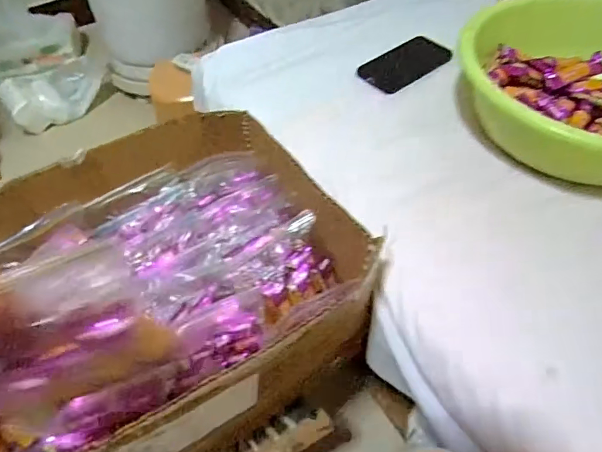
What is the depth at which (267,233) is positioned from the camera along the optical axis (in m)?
0.54

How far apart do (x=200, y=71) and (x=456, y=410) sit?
0.61 metres

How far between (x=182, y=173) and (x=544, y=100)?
1.574 feet

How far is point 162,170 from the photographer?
55.1 cm

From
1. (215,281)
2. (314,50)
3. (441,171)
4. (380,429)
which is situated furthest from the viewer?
(380,429)

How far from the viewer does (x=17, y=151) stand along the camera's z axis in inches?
56.73

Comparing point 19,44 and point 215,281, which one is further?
point 19,44

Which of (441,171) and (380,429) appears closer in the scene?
(441,171)

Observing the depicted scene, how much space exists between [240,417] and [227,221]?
0.23m

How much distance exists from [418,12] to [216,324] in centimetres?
68.7

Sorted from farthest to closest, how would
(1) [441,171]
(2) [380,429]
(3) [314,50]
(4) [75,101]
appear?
(4) [75,101]
(2) [380,429]
(3) [314,50]
(1) [441,171]

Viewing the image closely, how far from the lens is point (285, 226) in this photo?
1.751 ft

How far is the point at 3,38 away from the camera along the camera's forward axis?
5.196 feet

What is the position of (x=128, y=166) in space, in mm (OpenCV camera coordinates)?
(-202, -70, 523)

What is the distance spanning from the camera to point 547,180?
1.903 ft

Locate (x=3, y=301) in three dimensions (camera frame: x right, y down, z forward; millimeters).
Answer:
(-144, 37, 216)

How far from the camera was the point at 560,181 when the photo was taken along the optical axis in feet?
1.88

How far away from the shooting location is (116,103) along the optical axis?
1506 millimetres

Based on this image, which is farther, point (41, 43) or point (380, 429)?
point (41, 43)

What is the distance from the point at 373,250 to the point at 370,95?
0.36m

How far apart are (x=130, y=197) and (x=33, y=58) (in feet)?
4.73

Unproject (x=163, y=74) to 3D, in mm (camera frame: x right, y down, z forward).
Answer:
(-358, -395, 1159)

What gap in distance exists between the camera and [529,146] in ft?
1.80
